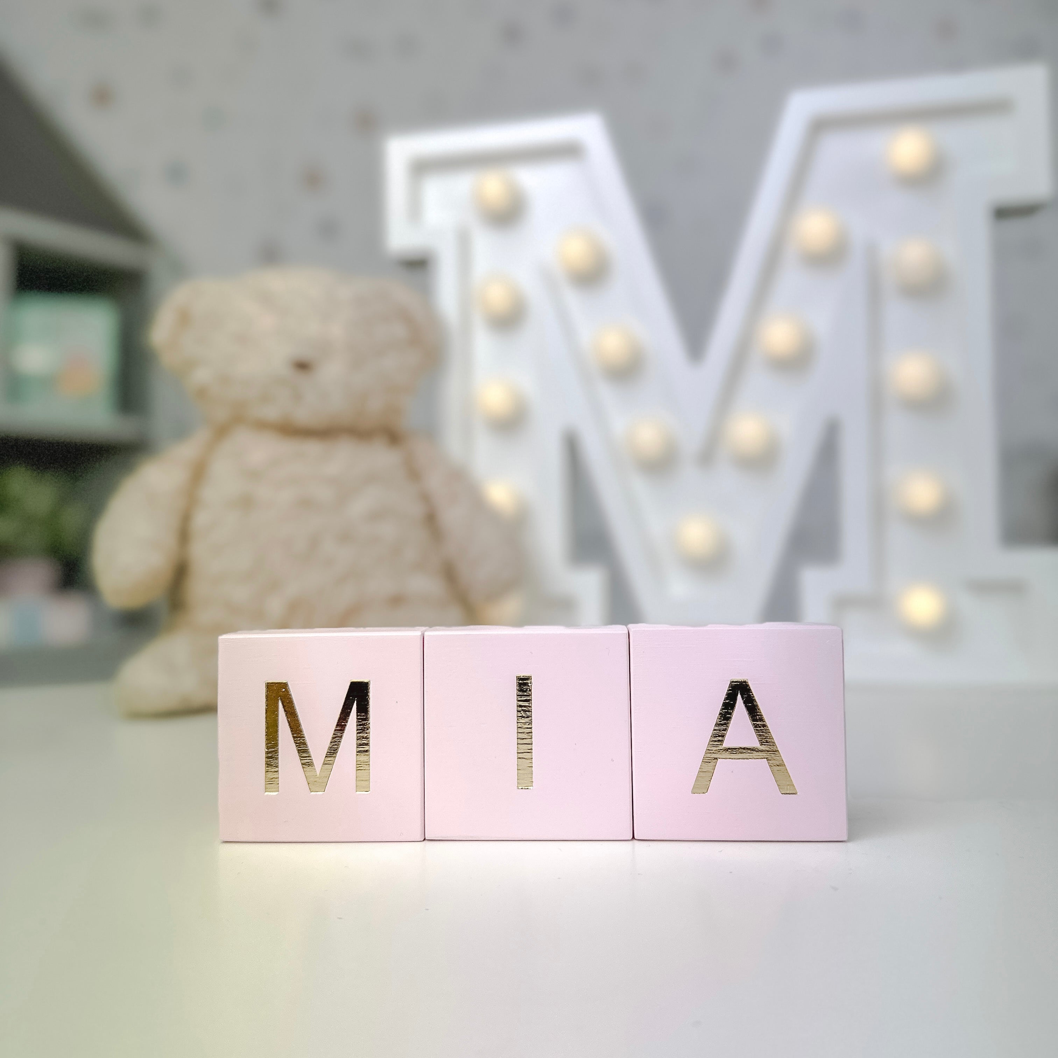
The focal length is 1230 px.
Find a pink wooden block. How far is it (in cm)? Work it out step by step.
Pixel: (703, 741)
Edge pixels: (664, 626), (810, 840)
Span in pixels = √((810 - 664)² + (840 - 626)²) = 259 px
Physical span ≈ 6.0 cm
Distance from the camera = focal length × physical span / span in pixels = 1230 × 6.0 / 259 = 28.5 cm
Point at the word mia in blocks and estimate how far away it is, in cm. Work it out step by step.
Pixel: (532, 734)
Edge pixels: (219, 734), (841, 730)
Span in pixels = √((841 - 219)² + (734 - 730)²) = 622 px
Physical span ≈ 14.7 cm
Distance from the camera = focal length × physical span / span in pixels = 1230 × 14.7 / 622 = 29.1 cm
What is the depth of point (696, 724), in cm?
28.7
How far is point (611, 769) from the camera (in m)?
0.289
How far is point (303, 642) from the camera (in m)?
0.296
